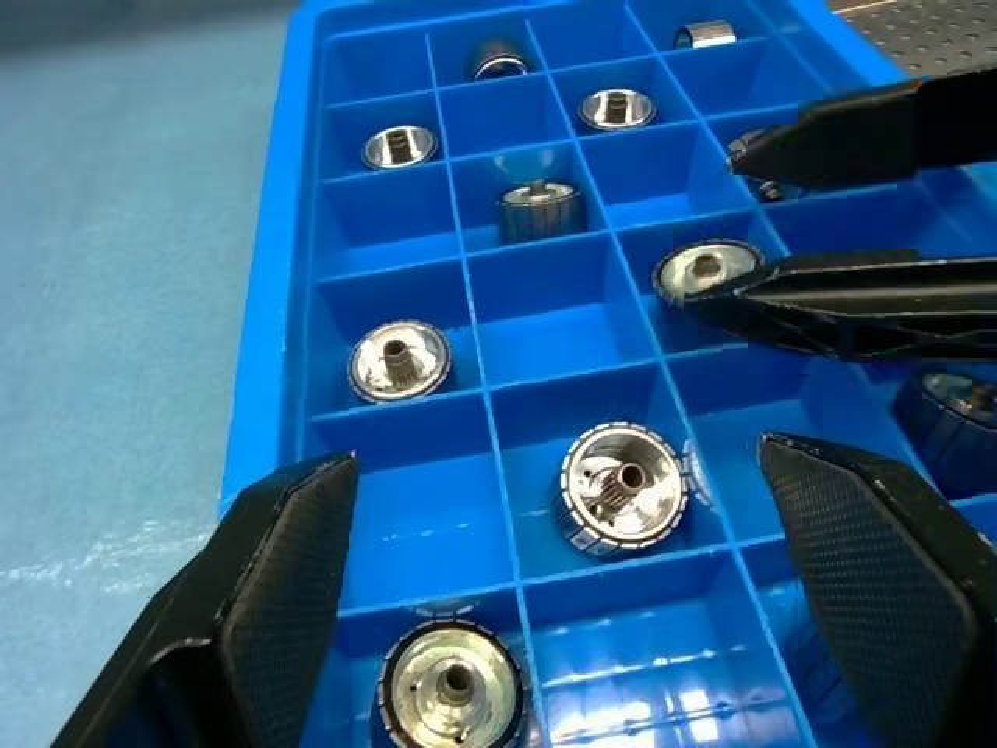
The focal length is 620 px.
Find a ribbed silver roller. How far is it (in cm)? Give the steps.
Position in the image: (620, 499)
Edge pixels: (558, 489), (687, 489)
Span in pixels = 687 − 558 = 129 px
Actual span ≈ 3.5 cm
Distance from the camera = focal length × actual span / span in pixels = 620 × 3.5 / 129 = 16.8 cm
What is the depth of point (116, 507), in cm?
21.7
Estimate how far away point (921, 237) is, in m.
0.202
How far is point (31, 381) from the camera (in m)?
0.250
